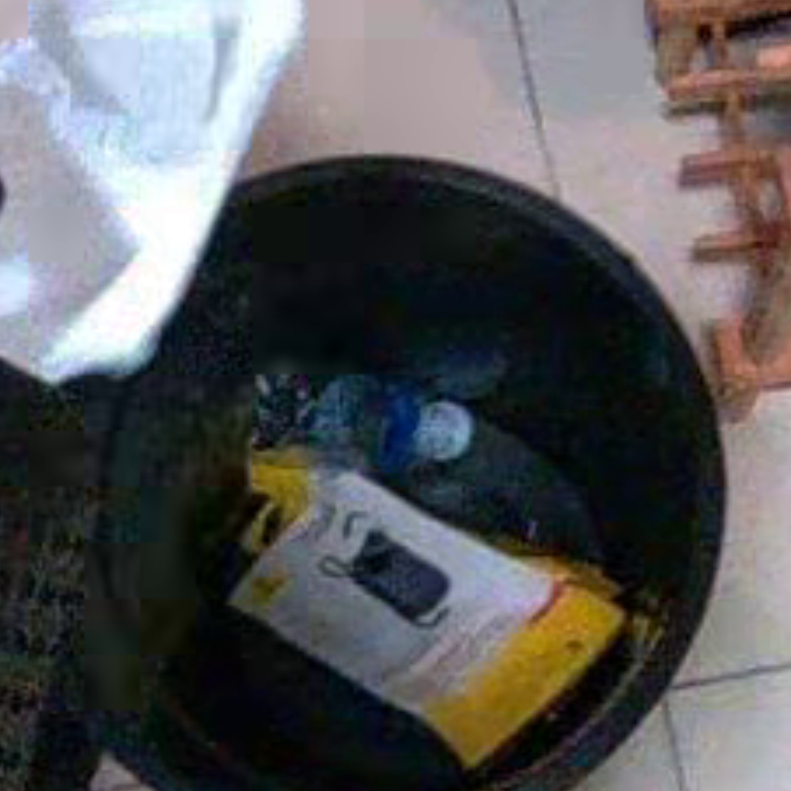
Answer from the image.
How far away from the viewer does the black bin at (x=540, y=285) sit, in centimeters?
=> About 55.9 centimeters
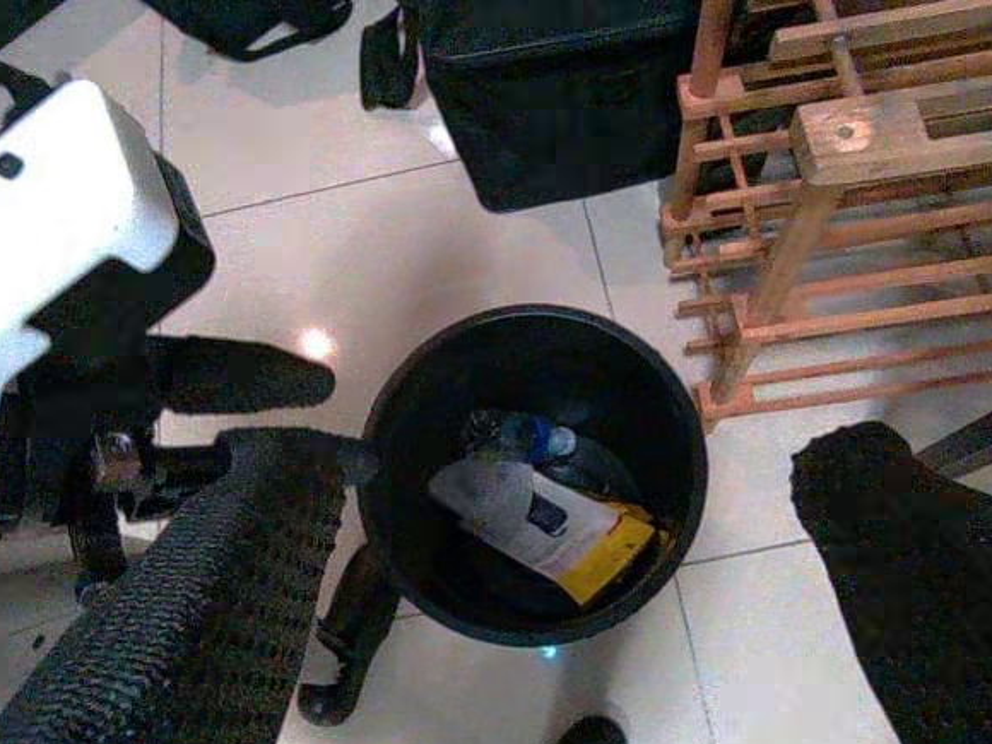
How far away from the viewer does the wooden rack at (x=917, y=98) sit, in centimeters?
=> About 29.8 centimeters
